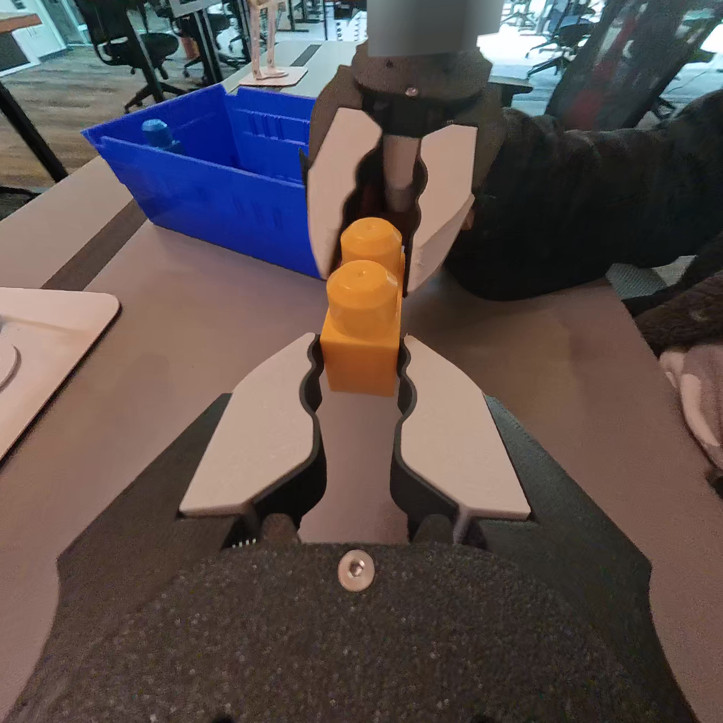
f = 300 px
Measure how far the surface at <437, 165> and the table at <195, 313> are from each other.
[1] 26.0cm
[2] 48.0cm
Answer: [1] 26.0cm
Measure how far the surface at <649, 371> and the surface at <463, 197> are from each other.
[1] 37.8cm
[2] 24.8cm
Answer: [2] 24.8cm
Measure how far the surface at <382, 400> and the surface at <56, 578> are from each other.
[1] 87.6cm
[2] 22.5cm
[3] 44.4cm
Answer: [2] 22.5cm
Measure how far the surface at <238, 549> and the surface at <197, 405> are from each other.
[1] 13.2cm
[2] 8.0cm
[3] 21.9cm
[4] 36.2cm
Answer: [3] 21.9cm
Could you estimate how far the table at <195, 313> is from the camera?
[1] 66.6cm
[2] 30.2cm
[3] 44.9cm
[4] 20.4cm
Answer: [2] 30.2cm
does the camera sit more than 9cm from the surface at <56, 578>
[1] Yes
[2] No
Answer: [1] Yes
How far does the surface at <382, 400> lie from the point of view of this shot?
[1] 24.4cm
[2] 16.1cm
Answer: [1] 24.4cm
